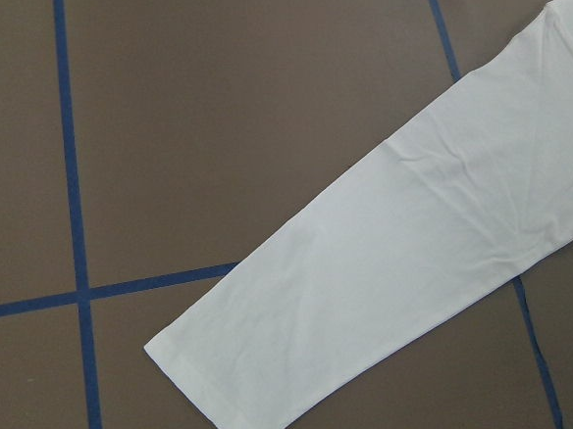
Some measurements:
Query: Which sits in front relative to the camera, the spot at pixel (353,69) or the spot at pixel (102,231)? Answer in JSON.
Result: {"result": "spot at pixel (102,231)"}
Query: Is it the spot at pixel (558,220) or the spot at pixel (156,337) that's farther from the camera? Answer in JSON.
Result: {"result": "spot at pixel (558,220)"}
Query: Camera-to-spot at pixel (50,146) range in m? Answer in JSON.
Result: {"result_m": 0.422}
Query: Give the 3D distance separating the spot at pixel (156,337) and the spot at pixel (102,231). Answer in m. Answer in JSON.
Result: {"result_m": 0.106}
